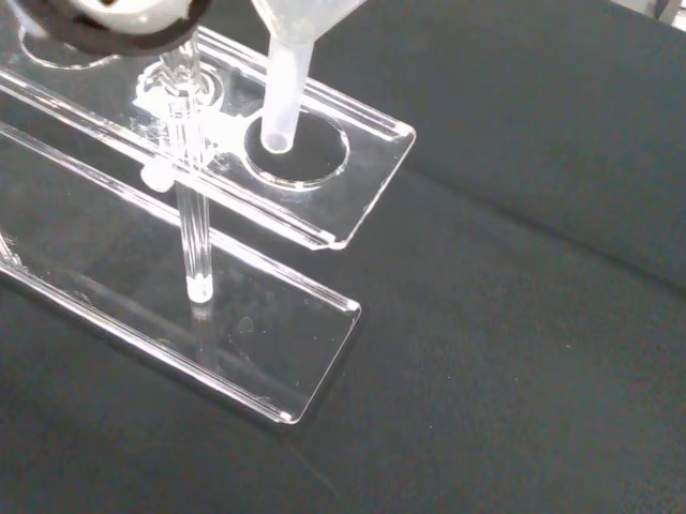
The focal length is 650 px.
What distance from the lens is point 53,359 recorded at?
40.4 cm

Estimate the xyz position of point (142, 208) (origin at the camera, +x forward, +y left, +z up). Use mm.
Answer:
(471, 146, 36)

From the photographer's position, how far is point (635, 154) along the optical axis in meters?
0.578

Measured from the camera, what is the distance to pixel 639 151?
581mm

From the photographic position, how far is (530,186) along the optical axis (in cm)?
54.0

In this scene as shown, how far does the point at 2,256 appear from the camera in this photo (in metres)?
0.436

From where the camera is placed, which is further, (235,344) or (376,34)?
(376,34)

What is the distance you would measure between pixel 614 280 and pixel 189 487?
0.338m

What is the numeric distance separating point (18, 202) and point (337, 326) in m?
0.238

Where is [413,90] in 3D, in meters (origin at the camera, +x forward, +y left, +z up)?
(0.582, -0.059, 0.149)

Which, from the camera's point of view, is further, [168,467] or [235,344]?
[235,344]

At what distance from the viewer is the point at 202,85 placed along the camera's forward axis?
28.6 centimetres

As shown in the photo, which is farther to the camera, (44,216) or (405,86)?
(405,86)

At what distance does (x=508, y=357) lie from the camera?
450mm

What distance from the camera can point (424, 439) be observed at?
0.410 m

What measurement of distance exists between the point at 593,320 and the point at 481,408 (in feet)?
0.381

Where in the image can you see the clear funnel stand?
(371, 161)

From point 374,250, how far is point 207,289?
0.126 metres
